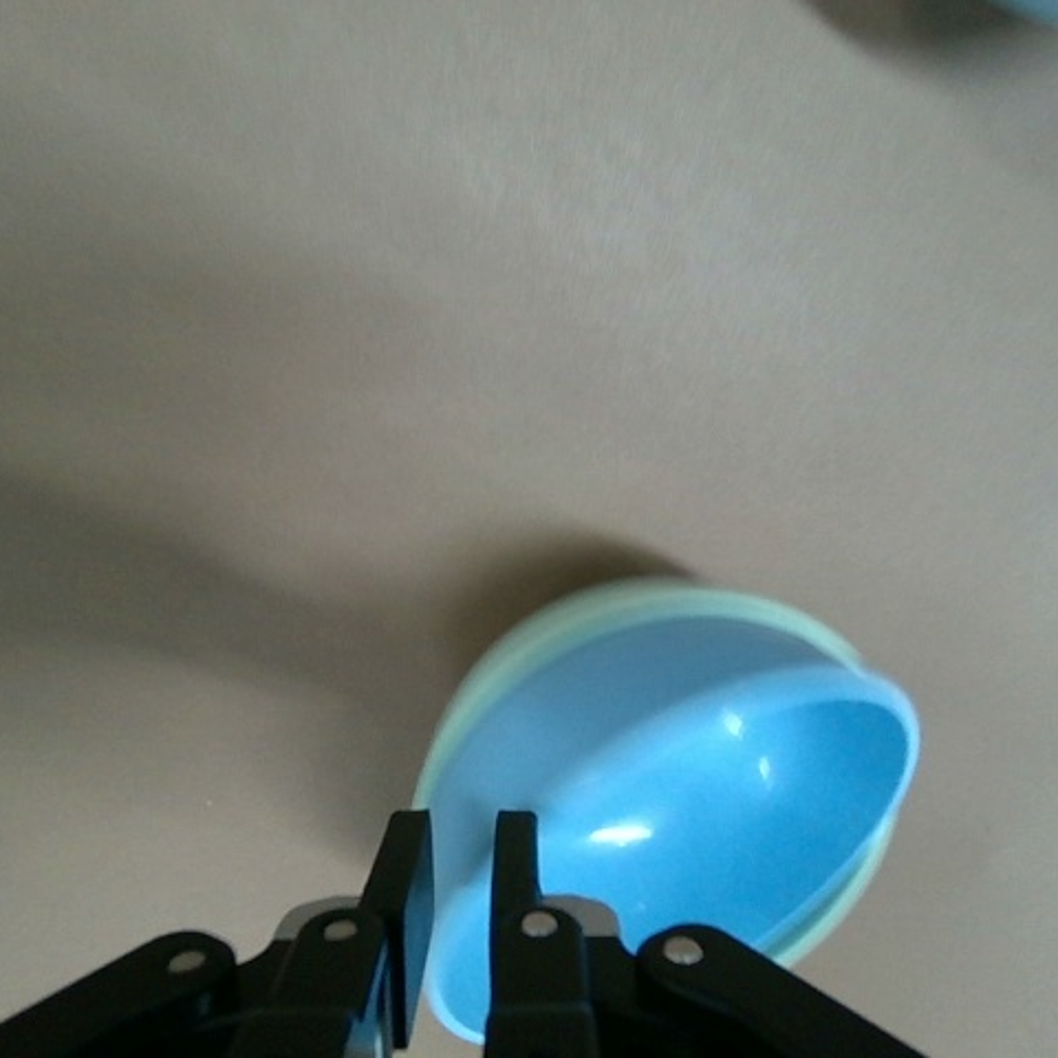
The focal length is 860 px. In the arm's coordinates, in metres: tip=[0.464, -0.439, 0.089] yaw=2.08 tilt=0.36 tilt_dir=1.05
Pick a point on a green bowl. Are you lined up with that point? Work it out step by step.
Green bowl: pixel (472, 739)
Spot straight below the gripper: (463, 842)
Offset right in the image ≈ 0.006 m
Offset up in the image ≈ 0.001 m
Image right, in the arm's axes = (cos(yaw), sin(yaw)) = (cos(2.08), sin(2.08)) = (-0.487, 0.873)
Image up, in the arm's axes = (-sin(yaw), cos(yaw)) = (-0.873, -0.487)
Move = offset right × image right + offset up × image up = 0.006 × (-0.487, 0.873) + 0.001 × (-0.873, -0.487) = (-0.004, 0.005) m
Target = tip + move = (0.464, -0.439) + (-0.004, 0.005) = (0.460, -0.434) m
Length of the move = √((-0.004)² + 0.005²) = 0.006 m
Lined up (within 0.02 m)? 0.006 < 0.02, so yes
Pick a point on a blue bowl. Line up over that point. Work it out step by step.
Blue bowl: pixel (691, 805)
Spot straight below the gripper: (463, 842)
Offset right in the image ≈ 0.074 m
Offset up in the image ≈ -0.052 m, after correcting for the viewing angle (in raw pixels, the point is above the landing spot)
Image right, in the arm's axes = (cos(yaw), sin(yaw)) = (cos(2.08), sin(2.08)) = (-0.487, 0.873)
Image up, in the arm's axes = (-sin(yaw), cos(yaw)) = (-0.873, -0.487)
Move = offset right × image right + offset up × image up = 0.074 × (-0.487, 0.873) + (-0.052) × (-0.873, -0.487) = (0.009, 0.090) m
Target = tip + move = (0.464, -0.439) + (0.009, 0.090) = (0.473, -0.349) m
Length of the move = √(0.009² + 0.090²) = 0.090 m
Lined up before moving (within 0.02 m)? 0.090 ≥ 0.02, so no
